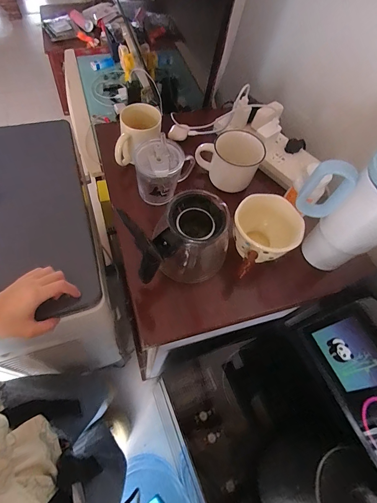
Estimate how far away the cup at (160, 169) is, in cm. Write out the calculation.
Endpoints: (180, 146), (141, 198)
Physical size ≈ 11.8 cm
Size in pixels = √((180 - 141)² + (198 - 146)²) = 65 px
Focal length ≈ 290 px
Depth = focal length × physical size / size in pixels = 290 × 11.8 / 65 = 52.6 cm
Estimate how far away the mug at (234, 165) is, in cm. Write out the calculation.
Endpoints: (210, 180), (262, 142)
Physical size ≈ 12.8 cm
Size in pixels = √((262 - 210)² + (180 - 142)²) = 64 px
Depth = focal length × physical size / size in pixels = 290 × 12.8 / 64 = 58.0 cm
